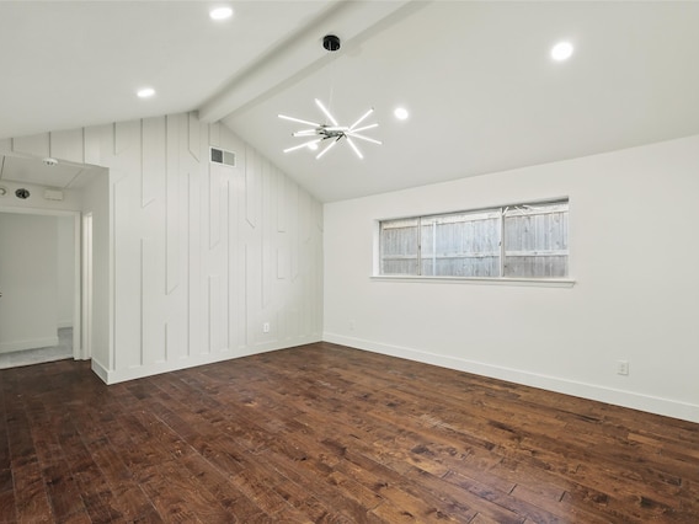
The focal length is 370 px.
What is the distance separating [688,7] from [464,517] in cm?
325

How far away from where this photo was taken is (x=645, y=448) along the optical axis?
2.53 m

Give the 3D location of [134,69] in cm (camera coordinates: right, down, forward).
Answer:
(-158, -143, 281)

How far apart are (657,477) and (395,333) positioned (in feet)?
11.1

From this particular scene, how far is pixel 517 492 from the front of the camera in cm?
208

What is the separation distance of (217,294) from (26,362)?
2.73 meters

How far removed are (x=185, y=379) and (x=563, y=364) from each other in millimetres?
4140

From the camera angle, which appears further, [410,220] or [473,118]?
[410,220]

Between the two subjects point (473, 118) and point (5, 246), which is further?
point (5, 246)

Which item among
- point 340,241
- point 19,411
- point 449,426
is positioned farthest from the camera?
point 340,241

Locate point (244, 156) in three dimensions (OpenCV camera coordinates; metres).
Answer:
(-1.51, -1.52, 5.40)

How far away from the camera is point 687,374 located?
9.73 ft

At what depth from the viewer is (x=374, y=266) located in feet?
18.8

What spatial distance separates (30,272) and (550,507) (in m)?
7.16

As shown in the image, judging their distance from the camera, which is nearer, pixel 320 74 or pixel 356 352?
pixel 320 74

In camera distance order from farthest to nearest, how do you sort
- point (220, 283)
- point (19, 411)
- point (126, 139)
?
1. point (220, 283)
2. point (126, 139)
3. point (19, 411)

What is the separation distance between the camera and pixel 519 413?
125 inches

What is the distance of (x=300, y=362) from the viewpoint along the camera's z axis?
16.6 feet

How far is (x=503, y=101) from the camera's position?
3.27 m

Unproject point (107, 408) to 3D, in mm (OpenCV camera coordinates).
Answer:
(-2216, 1353, 3507)

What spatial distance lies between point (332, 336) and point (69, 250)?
6056mm

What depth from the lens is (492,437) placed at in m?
2.76

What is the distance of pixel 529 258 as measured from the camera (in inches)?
160
